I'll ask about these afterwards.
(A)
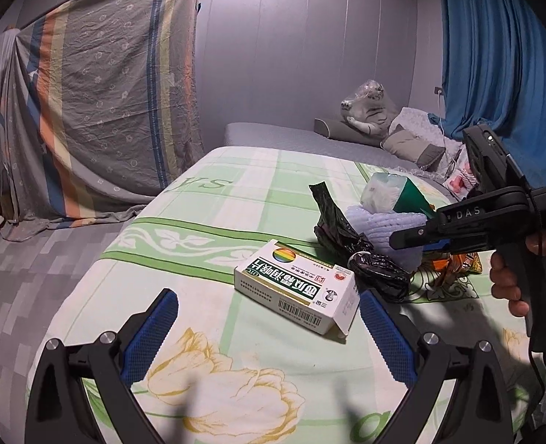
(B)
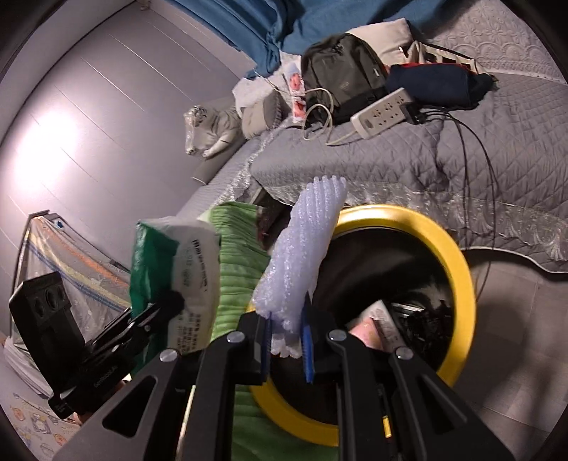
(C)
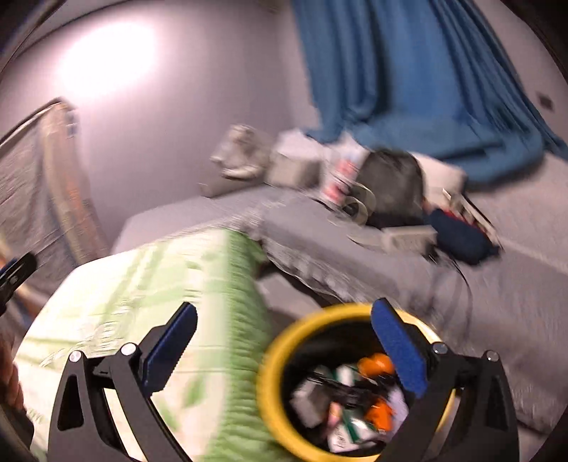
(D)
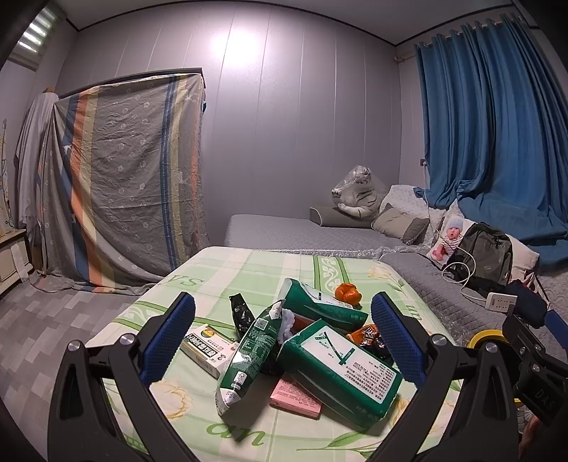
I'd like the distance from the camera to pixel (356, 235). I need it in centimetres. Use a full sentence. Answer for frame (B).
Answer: In camera coordinates, pixel (356, 235) has a depth of 27.4 cm.
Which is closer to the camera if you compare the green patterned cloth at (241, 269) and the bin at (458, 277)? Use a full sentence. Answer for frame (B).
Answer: Depth-wise, of the green patterned cloth at (241, 269) and the bin at (458, 277), the nearer is the bin.
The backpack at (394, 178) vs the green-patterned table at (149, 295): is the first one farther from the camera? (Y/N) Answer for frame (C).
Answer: Y
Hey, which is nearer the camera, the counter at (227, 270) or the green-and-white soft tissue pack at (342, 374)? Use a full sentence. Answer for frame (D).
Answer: Measured from the camera, the closer of the counter at (227, 270) and the green-and-white soft tissue pack at (342, 374) is the green-and-white soft tissue pack.
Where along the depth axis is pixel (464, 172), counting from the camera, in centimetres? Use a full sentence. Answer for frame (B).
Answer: The distance from the camera to pixel (464, 172) is 33.4 cm.
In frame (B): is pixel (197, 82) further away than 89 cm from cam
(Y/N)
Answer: Y
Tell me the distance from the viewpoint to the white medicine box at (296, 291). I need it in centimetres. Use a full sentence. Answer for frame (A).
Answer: The distance between the camera and the white medicine box at (296, 291) comes out to 18.1 cm.
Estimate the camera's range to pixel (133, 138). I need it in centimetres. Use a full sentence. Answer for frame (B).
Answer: Pixel (133, 138) lies at roughly 151.7 cm from the camera.
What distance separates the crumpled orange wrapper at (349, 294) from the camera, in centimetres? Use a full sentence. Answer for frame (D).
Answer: Relative to the camera, the crumpled orange wrapper at (349, 294) sits at a depth of 47.1 cm.
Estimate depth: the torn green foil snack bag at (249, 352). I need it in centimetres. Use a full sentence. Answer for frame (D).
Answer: The torn green foil snack bag at (249, 352) has a depth from the camera of 22.1 cm.
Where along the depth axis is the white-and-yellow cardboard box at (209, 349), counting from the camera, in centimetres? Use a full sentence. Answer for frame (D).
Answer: The white-and-yellow cardboard box at (209, 349) has a depth from the camera of 28.5 cm.
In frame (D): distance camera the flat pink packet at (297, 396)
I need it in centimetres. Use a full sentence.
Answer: The flat pink packet at (297, 396) is at a depth of 21.8 cm.
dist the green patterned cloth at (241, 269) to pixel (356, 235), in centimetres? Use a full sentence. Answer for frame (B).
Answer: Between the green patterned cloth at (241, 269) and pixel (356, 235), the distance is 24.6 cm.
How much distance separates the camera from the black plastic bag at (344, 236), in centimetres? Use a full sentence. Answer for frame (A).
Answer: From where the picture was taken, the black plastic bag at (344, 236) is about 22.8 cm away.
